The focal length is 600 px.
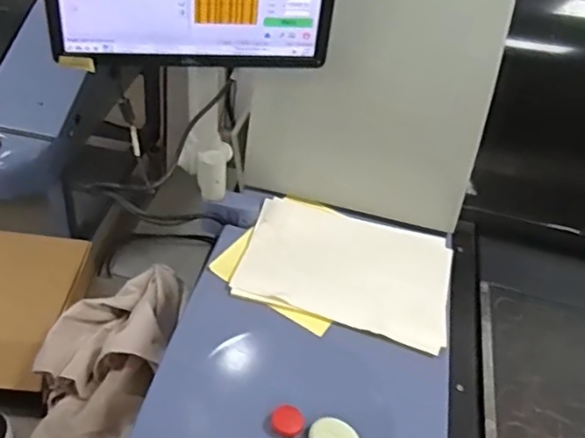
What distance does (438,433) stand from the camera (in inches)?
30.41

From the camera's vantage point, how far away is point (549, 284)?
1.129 m

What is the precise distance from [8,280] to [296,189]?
0.566 m

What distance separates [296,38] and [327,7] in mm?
60

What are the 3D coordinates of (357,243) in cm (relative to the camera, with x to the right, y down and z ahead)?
(10.3, 3.9, 101.2)

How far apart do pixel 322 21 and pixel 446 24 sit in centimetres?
20.9

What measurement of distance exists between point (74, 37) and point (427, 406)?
660 mm

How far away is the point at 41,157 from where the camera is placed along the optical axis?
136.1cm

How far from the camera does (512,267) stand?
1148 millimetres

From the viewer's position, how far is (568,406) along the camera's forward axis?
0.815m

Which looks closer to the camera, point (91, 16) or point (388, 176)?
point (91, 16)

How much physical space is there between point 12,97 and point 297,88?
83.5cm

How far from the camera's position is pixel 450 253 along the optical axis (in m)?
1.014

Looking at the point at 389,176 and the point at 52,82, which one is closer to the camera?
the point at 389,176

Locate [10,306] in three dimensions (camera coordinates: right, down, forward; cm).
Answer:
(-52.1, 15.9, 108.5)

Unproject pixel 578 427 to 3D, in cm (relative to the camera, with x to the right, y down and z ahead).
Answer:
(35.1, 25.6, 80.1)

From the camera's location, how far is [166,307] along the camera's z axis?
3.393ft

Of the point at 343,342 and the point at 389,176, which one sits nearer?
the point at 343,342

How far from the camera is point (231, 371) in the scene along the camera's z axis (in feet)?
2.608

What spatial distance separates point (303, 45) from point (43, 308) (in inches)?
27.20

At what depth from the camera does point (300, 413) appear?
0.785 metres

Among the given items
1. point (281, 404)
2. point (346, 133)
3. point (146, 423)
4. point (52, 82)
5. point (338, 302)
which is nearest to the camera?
point (146, 423)

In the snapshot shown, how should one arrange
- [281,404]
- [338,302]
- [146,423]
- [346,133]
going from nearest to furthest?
1. [146,423]
2. [281,404]
3. [338,302]
4. [346,133]
